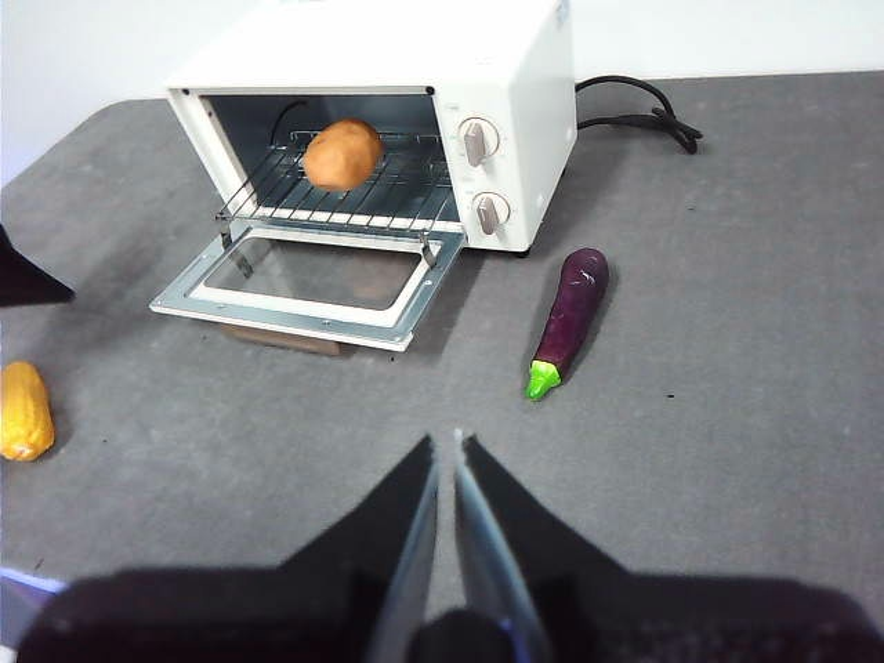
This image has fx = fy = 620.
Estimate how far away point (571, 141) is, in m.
0.696
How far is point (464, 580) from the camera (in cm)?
11.3
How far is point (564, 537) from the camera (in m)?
0.088
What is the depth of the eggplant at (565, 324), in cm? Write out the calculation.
True size: about 3.7 cm
Edges: (547, 319), (587, 332)
Size in pixels = sqrt((587 - 547)^2 + (332 - 319)^2) = 42 px
Distance from the camera = focal length * true size / size in pixels = 620 * 3.7 / 42 = 54.6 cm
